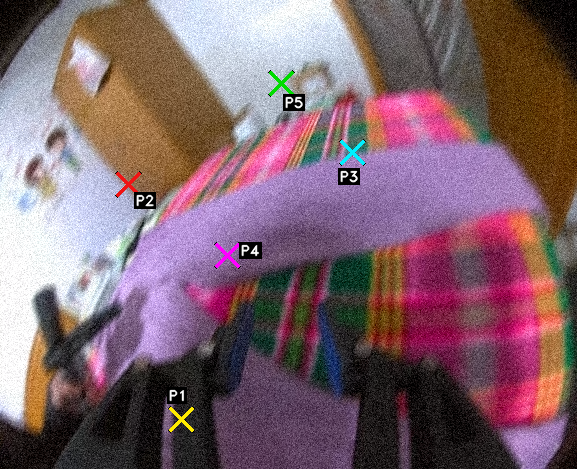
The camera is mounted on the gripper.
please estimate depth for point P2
133.7 cm
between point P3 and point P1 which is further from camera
point P3
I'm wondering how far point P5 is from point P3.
114.5 cm
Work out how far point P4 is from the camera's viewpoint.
26.8 cm
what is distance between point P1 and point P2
183.9 cm
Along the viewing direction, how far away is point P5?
106.4 cm
